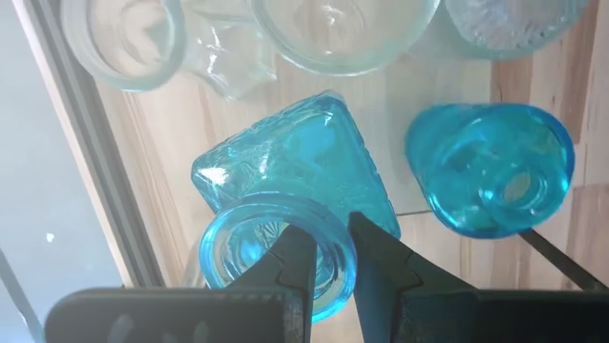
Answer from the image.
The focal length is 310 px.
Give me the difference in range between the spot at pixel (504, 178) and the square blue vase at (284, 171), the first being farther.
2.7 centimeters
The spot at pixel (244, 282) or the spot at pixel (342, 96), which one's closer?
the spot at pixel (244, 282)
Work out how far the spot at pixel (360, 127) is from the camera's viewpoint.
22.1 centimeters
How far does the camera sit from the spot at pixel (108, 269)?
137.7 centimeters
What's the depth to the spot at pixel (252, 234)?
10.0 centimeters
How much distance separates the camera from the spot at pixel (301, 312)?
5.4 centimeters
